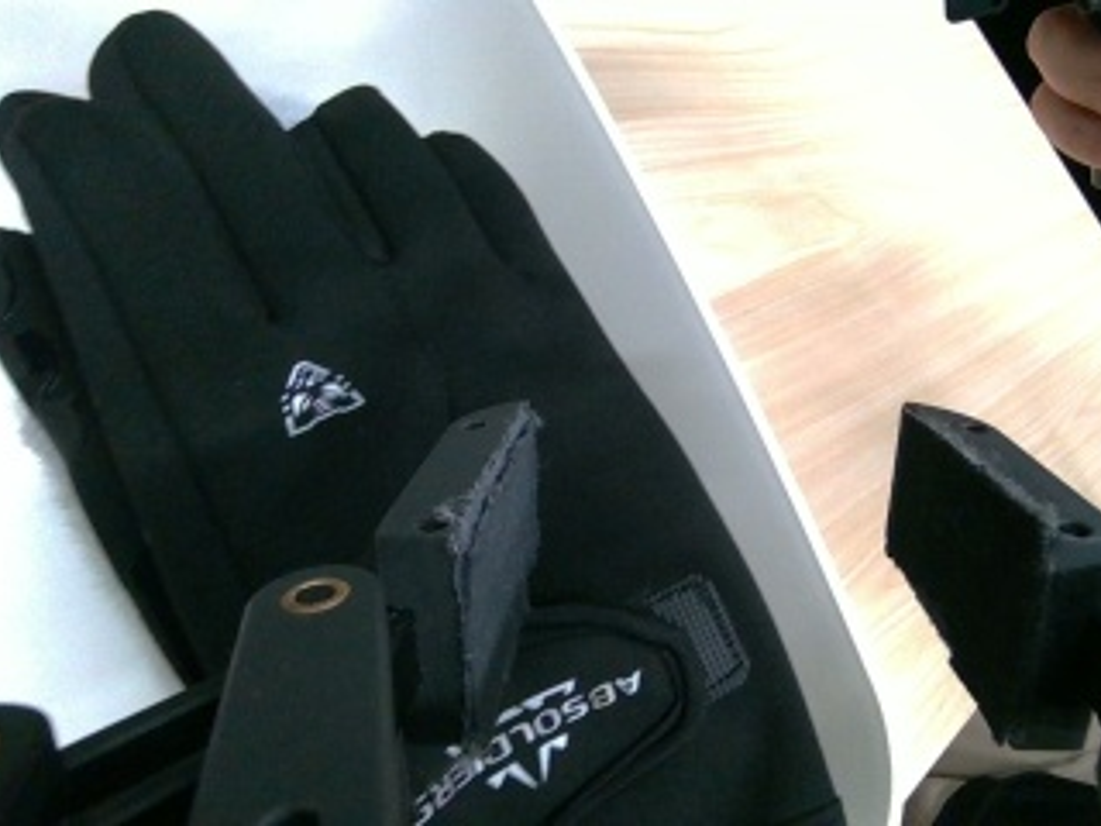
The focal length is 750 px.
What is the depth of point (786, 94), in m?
0.432
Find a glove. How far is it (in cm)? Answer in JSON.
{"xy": [276, 294], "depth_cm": 14.5}
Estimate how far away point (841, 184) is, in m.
0.429
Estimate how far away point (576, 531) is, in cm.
14.3
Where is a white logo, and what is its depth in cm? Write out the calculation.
Location: (318, 397)
Edges: (300, 361), (326, 417)
Size in pixels = √((326 - 300)² + (417 - 361)²) = 62 px
Actual size ≈ 1.2 cm
Distance = focal length × actual size / size in pixels = 750 × 1.2 / 62 = 14.5 cm
